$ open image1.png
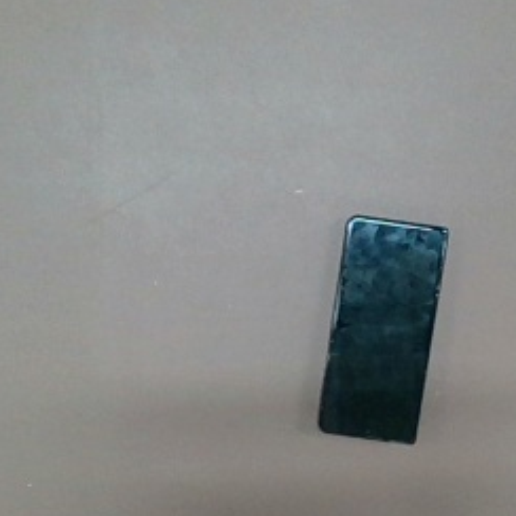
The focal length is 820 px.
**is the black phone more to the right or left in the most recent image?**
right

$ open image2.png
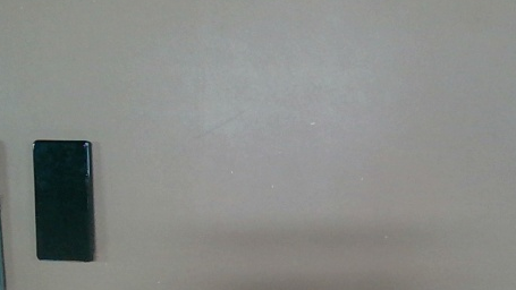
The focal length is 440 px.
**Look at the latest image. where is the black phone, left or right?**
left

